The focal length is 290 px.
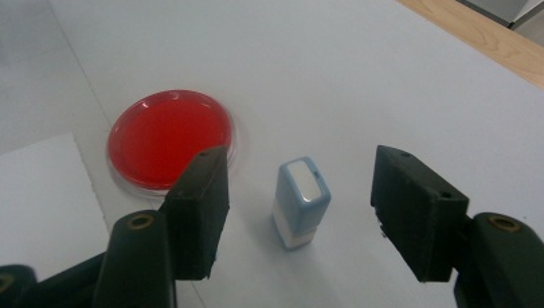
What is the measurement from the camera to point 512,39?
0.306 metres

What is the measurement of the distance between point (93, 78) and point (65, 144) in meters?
0.064

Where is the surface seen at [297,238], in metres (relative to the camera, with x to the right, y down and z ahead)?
(0.013, 0.042, 0.144)

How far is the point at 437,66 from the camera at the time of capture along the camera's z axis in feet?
0.814

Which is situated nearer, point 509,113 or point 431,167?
point 431,167

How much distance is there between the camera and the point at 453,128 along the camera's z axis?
0.211 meters

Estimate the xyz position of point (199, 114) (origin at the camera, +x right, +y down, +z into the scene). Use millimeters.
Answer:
(-48, -26, 195)

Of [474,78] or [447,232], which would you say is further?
[474,78]

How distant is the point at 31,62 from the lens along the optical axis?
0.781 ft

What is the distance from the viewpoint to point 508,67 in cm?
27.8

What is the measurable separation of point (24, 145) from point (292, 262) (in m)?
0.190

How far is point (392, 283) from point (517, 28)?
1.743 m

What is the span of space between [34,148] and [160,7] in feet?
0.572

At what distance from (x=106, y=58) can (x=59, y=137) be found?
0.082m

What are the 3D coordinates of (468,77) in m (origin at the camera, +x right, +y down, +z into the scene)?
(0.166, -0.065, 0.242)

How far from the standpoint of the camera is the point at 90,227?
0.165 meters

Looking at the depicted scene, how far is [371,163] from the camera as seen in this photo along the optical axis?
0.634 ft

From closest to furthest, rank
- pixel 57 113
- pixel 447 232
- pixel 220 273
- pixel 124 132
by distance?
pixel 447 232 → pixel 220 273 → pixel 124 132 → pixel 57 113

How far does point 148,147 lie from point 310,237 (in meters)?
0.112

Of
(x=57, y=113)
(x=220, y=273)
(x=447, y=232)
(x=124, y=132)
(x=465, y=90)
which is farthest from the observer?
(x=465, y=90)

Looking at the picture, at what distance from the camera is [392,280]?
15.4cm

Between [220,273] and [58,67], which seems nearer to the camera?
[220,273]

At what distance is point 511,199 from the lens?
181 millimetres
